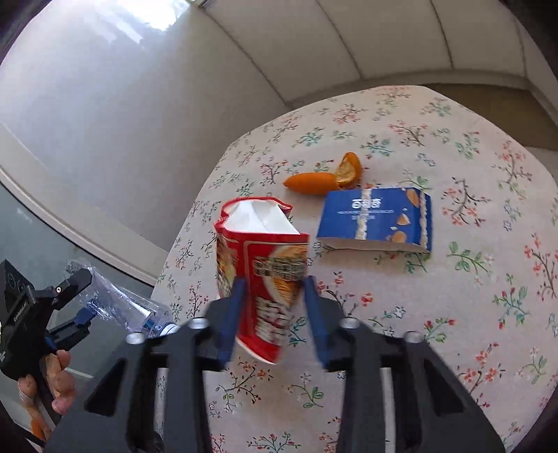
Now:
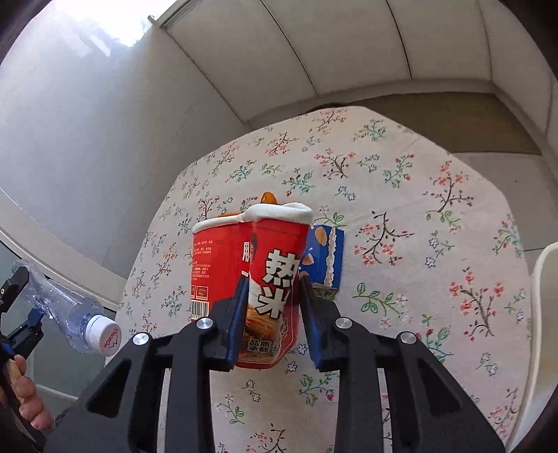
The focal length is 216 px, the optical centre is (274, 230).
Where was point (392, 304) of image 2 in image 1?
[481, 262]
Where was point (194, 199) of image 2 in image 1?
[255, 165]
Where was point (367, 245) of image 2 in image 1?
[453, 207]
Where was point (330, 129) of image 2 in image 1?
[397, 103]
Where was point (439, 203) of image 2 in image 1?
[507, 176]
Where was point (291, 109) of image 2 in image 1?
[335, 92]
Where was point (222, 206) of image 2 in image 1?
[292, 169]
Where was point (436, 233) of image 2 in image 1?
[508, 201]
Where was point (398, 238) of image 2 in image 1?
[478, 202]
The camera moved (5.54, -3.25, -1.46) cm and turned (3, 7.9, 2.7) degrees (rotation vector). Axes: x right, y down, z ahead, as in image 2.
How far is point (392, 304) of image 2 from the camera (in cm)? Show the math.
Same point in image 1: (481, 262)
Lens distortion: too large to triangulate
Estimated depth ~ 14.1 cm
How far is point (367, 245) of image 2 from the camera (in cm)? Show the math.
Same point in image 1: (453, 207)
Lens distortion: too large to triangulate
Estimated depth ~ 17.8 cm
